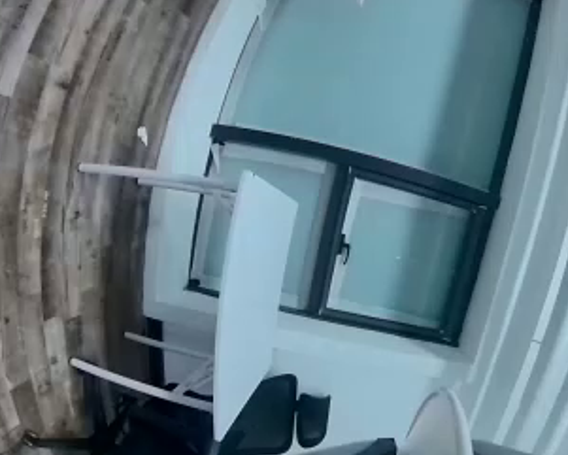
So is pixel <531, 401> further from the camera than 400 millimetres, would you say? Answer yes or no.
Yes.
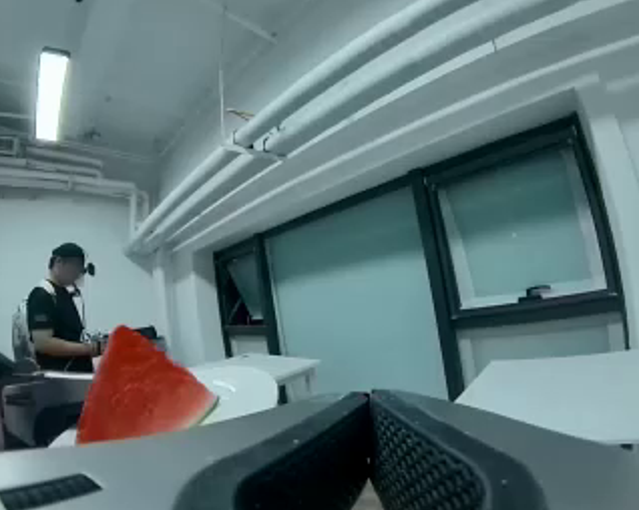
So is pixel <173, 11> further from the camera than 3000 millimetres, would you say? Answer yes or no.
No.
